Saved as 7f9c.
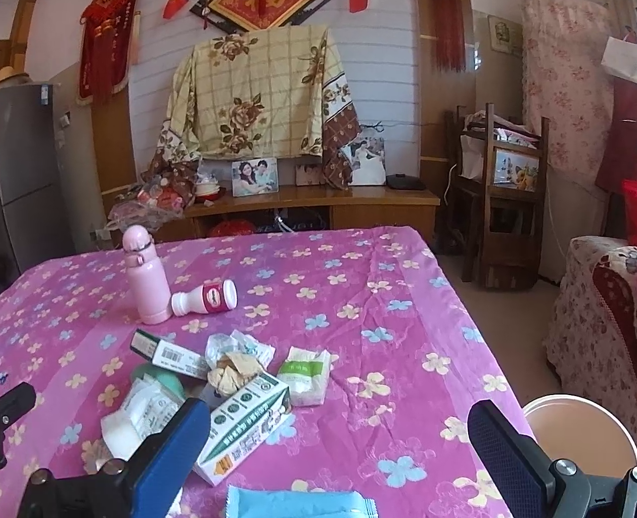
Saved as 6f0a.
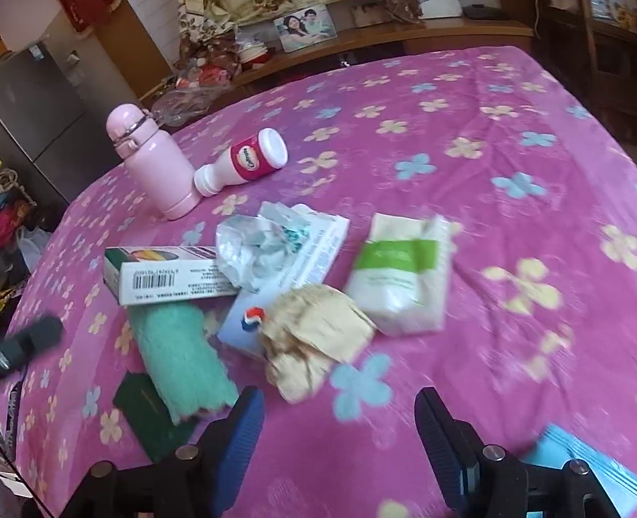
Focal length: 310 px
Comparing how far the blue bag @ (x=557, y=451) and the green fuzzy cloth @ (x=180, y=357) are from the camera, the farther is the green fuzzy cloth.
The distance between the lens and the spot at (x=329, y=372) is 0.17 m.
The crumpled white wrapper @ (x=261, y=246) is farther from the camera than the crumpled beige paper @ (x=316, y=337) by 0.06 m.
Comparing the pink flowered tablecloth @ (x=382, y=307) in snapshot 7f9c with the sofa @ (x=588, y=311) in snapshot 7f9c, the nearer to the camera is the pink flowered tablecloth.
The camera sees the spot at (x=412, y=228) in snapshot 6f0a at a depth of 0.19 m.
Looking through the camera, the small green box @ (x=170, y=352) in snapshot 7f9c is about 0.29 m away.
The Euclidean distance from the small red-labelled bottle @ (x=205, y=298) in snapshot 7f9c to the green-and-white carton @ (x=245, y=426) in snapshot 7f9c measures 0.28 m.
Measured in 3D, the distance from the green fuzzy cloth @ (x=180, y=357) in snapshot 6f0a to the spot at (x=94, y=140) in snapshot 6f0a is 2.06 m.
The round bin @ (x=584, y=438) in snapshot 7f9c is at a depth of 0.32 m.
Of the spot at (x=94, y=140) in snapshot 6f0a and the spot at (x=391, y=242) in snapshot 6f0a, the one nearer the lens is the spot at (x=391, y=242) in snapshot 6f0a.
